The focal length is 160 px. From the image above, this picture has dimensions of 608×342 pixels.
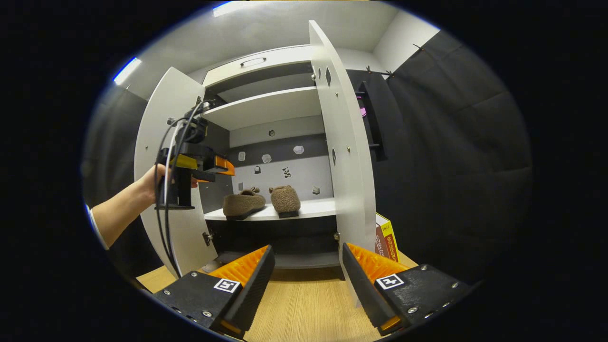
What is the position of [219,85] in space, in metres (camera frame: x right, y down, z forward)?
(-0.357, -0.421, 0.453)

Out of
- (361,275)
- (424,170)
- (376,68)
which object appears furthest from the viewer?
(376,68)

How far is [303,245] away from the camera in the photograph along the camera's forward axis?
582 millimetres

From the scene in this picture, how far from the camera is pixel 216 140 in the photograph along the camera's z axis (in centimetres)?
59.9

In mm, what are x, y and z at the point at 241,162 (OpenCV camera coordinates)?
(-331, -73, 737)

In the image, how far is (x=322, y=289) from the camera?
1.278 ft

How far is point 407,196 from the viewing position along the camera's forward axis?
755 millimetres

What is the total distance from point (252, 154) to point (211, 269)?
0.657 meters

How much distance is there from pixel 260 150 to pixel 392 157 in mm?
740

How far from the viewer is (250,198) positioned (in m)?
0.432

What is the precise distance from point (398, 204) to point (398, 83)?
95.4cm

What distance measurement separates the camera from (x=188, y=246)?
1.147ft

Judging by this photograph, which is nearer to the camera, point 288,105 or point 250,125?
point 288,105

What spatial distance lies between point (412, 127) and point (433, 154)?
252 mm

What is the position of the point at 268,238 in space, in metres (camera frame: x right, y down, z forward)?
(-0.185, 0.360, 0.682)

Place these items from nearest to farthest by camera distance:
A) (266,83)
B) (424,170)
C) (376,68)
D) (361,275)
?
(361,275) < (266,83) < (424,170) < (376,68)

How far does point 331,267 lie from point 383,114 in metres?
1.008

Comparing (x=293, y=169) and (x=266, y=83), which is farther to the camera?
(x=293, y=169)

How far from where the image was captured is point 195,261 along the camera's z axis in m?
0.352

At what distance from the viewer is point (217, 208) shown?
0.559m

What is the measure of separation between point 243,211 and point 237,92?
590 millimetres

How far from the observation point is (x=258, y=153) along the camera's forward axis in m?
0.736

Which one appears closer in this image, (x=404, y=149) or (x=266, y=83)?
(x=266, y=83)
